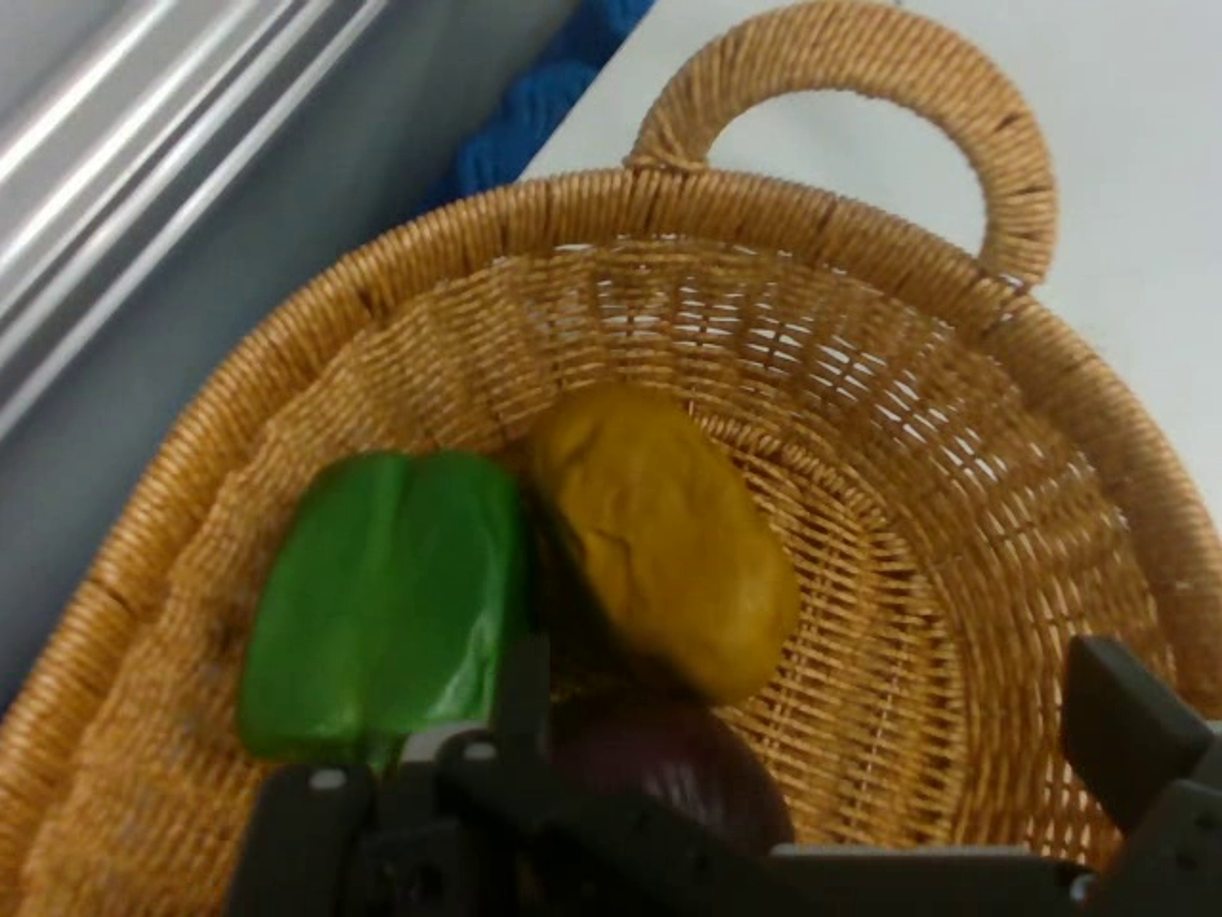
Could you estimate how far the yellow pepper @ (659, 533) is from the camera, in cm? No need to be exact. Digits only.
29

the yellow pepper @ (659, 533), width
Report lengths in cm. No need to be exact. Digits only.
5

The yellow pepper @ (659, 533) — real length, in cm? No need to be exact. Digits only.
9

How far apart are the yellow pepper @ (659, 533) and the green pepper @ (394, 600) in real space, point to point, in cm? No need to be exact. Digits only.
7

